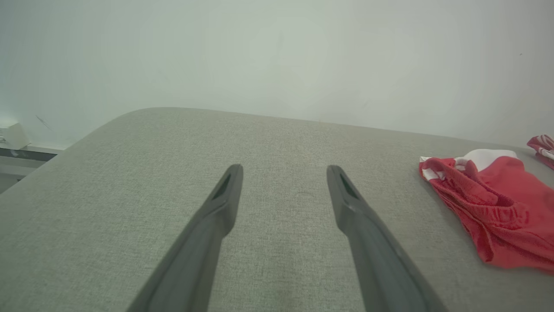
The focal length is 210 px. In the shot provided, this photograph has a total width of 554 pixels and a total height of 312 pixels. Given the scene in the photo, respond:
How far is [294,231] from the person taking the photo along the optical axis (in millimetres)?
209

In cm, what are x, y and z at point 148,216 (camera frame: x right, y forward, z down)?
(-13.1, 21.2, 5.3)

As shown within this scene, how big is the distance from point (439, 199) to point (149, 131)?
1.469ft

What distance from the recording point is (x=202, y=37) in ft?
1.751

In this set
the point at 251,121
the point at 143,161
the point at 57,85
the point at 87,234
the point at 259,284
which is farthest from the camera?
the point at 57,85

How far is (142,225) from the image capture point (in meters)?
0.204

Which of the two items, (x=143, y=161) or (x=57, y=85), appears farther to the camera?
(x=57, y=85)

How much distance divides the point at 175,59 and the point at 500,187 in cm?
71.1

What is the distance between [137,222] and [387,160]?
0.342m

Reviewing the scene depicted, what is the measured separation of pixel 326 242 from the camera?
20.3 centimetres

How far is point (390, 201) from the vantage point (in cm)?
25.0

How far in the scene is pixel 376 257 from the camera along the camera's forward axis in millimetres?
66

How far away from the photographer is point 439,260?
0.196 meters

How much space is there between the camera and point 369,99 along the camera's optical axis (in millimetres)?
603

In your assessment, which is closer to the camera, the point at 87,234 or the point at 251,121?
the point at 87,234

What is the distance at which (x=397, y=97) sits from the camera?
1.957ft

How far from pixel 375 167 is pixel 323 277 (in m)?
0.188

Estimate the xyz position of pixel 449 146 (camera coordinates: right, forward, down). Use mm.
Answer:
(352, 411, -37)

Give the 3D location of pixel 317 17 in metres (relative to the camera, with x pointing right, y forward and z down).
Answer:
(0.101, 0.502, -0.361)

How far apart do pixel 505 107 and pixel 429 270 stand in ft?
2.447

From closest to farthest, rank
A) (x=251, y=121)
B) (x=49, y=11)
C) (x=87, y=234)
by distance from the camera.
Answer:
(x=87, y=234) < (x=251, y=121) < (x=49, y=11)

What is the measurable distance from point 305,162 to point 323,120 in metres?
0.381
